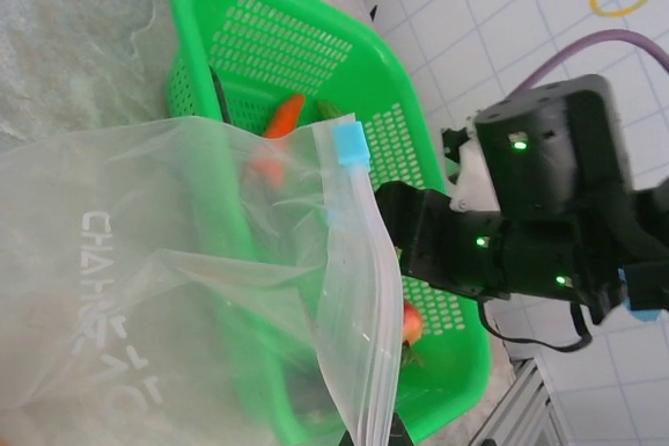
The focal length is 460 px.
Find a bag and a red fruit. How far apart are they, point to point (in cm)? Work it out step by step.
Bag: at (201, 309), depth ≈ 33.5 cm
Red fruit: at (412, 317), depth ≈ 43.5 cm
Offset in the image plane ≈ 16.6 cm
Depth offset = 43.5 − 33.5 = 10.0 cm
Straight-line distance = √(offset in the image plane² + depth offset²) = √(16.6² + 10.0²) = 19.4 cm
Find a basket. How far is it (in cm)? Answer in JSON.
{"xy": [269, 49], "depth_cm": 39.9}
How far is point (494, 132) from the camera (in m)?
0.230
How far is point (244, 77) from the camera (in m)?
0.415
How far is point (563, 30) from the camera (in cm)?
59.5
